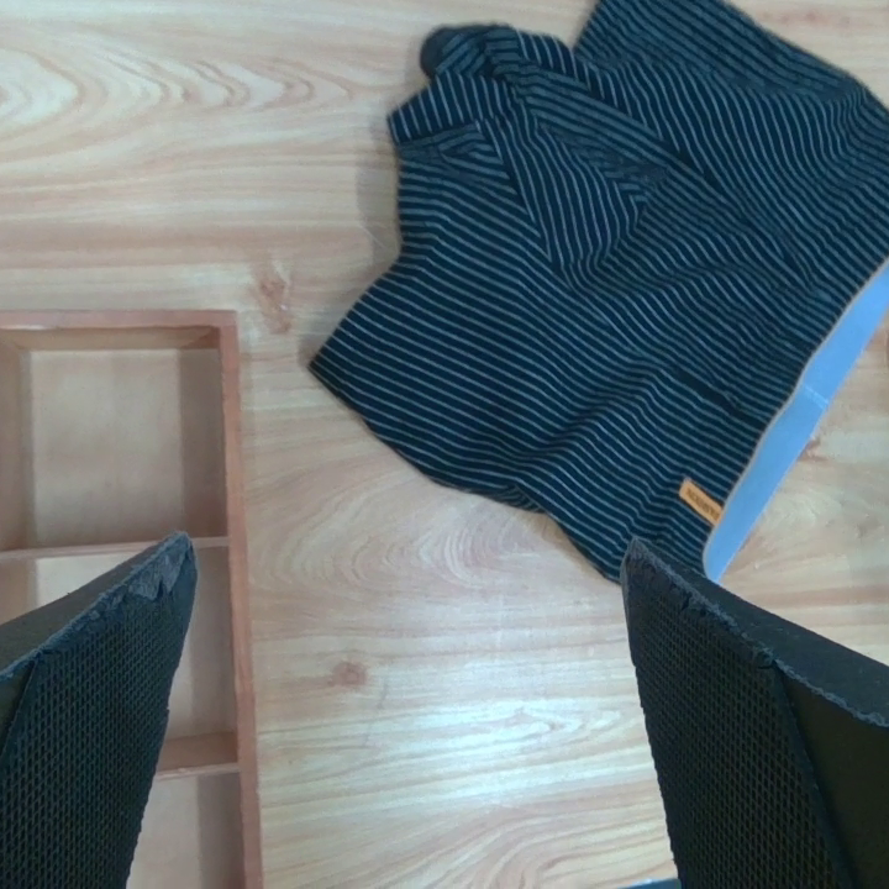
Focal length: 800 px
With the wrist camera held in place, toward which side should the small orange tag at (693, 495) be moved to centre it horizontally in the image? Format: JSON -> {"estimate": "left"}
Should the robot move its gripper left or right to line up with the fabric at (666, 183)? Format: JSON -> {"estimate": "right"}
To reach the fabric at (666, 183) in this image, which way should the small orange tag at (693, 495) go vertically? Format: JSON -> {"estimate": "up"}
